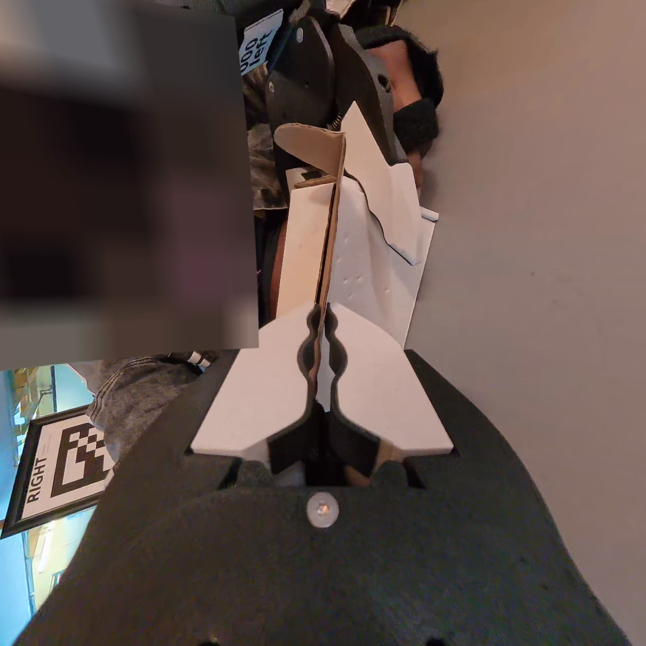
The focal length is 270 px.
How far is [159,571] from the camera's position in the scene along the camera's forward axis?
0.042 m

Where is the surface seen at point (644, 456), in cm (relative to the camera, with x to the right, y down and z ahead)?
(15.6, 6.5, 13.1)

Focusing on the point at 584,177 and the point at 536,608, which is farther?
the point at 584,177

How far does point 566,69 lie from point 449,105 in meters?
0.071

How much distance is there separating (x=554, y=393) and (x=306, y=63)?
0.235 m

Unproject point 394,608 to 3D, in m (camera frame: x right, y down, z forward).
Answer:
(0.010, 0.041, 0.039)

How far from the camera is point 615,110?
0.137 metres

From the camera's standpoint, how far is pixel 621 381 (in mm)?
137

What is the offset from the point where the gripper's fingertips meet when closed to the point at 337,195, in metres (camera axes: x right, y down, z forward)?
(0.008, -0.061, 0.003)

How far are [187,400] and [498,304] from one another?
190 millimetres

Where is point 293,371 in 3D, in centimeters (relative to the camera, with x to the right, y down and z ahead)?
(-0.9, 1.5, 8.6)

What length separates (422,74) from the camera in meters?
0.177

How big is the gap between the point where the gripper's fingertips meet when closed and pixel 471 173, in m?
0.152

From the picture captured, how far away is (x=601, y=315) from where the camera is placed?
14.2cm

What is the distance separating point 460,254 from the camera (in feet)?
0.658

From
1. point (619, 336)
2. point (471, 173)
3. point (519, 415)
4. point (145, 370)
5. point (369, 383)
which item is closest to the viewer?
point (369, 383)

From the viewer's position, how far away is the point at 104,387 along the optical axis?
0.991 ft

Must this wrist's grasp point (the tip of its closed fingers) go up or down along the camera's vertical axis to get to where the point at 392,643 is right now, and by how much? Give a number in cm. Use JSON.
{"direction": "down", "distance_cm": 5.1}

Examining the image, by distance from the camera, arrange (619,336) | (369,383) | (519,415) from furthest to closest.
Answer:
(519,415) → (619,336) → (369,383)

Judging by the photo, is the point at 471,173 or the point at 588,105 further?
the point at 471,173

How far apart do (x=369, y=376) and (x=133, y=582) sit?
6.5 centimetres

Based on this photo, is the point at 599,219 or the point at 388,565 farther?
the point at 599,219

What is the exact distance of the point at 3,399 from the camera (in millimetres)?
3618

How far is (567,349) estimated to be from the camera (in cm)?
15.3

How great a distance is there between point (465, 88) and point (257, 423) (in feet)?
0.852

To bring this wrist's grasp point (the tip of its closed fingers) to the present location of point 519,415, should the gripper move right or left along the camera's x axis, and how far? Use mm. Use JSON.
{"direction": "right", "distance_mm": 125}

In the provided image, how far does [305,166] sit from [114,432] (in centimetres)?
32.1
